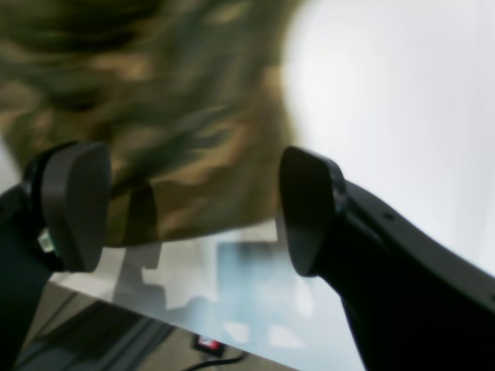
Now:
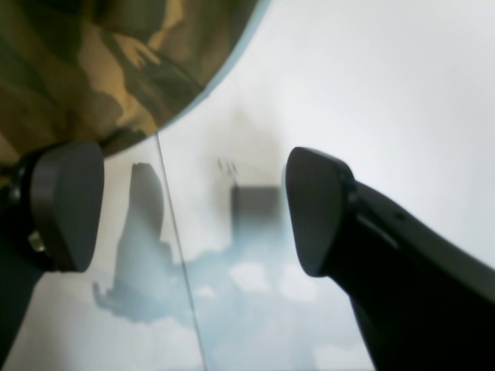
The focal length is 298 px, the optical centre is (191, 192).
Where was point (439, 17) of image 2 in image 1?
out of view
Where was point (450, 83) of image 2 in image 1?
out of view
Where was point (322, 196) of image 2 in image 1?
on the gripper
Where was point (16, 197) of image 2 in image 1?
on the gripper
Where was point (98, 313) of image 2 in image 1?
[285, 269]
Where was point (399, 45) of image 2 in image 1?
out of view
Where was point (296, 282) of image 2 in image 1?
out of view
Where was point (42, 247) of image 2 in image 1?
on the gripper
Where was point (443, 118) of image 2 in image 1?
out of view
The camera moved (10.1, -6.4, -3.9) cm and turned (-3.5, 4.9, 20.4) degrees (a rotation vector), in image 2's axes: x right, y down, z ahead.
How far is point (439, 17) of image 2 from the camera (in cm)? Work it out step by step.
Match in image 1: out of view, so can't triangulate
Depth by eye ~ 12.6 cm
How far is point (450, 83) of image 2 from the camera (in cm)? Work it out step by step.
Match in image 1: out of view, so can't triangulate
Depth by eye ~ 13.1 cm
